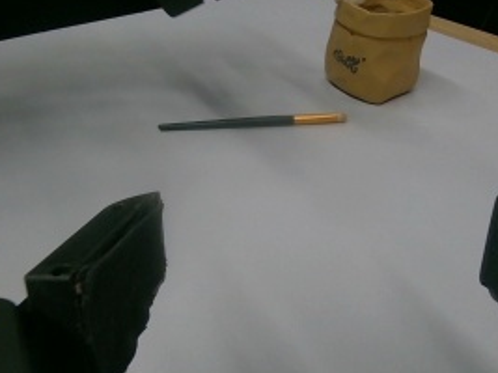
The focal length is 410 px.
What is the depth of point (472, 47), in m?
0.438
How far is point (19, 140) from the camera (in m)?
0.331
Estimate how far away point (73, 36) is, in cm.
49.7
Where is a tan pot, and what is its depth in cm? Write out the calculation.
Pixel: (377, 40)
Endpoints: (330, 35), (420, 52)
Size in the image = sqrt((420 - 330)^2 + (52 - 35)^2) = 92 px
Actual size: about 7.6 cm
Depth = focal length * actual size / size in the image = 410 * 7.6 / 92 = 33.9 cm
